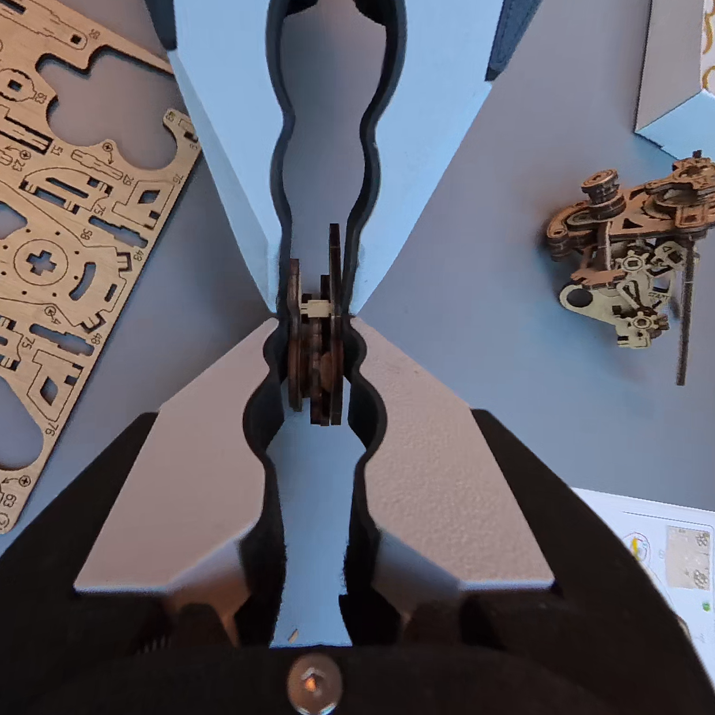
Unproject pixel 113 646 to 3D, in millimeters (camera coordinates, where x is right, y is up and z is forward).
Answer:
(-30, -36, 54)

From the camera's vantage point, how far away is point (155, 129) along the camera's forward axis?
162 mm

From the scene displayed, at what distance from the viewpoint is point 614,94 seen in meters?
0.252

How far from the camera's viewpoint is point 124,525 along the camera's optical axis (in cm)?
6.9

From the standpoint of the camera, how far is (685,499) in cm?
23.4

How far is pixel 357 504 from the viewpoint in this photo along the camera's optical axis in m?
0.077

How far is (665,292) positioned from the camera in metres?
0.198

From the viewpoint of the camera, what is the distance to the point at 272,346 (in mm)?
116

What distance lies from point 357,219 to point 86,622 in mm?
96

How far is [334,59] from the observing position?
0.192 metres

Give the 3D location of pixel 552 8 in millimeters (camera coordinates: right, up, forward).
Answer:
(95, 174, 242)

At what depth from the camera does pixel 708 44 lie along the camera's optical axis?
0.281 m

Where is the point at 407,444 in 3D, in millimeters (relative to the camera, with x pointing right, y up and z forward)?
(9, -16, 87)
